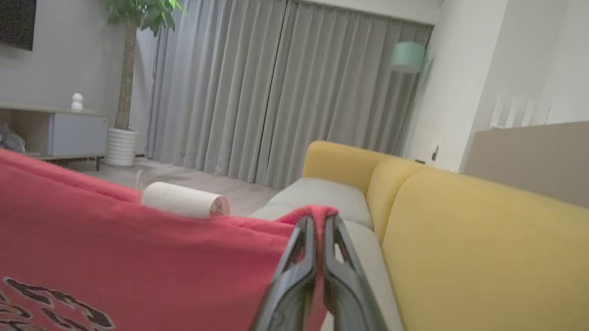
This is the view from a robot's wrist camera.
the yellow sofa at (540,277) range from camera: 1.1 ft
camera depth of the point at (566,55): 4.1 ft
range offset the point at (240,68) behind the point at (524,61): 7.4 ft
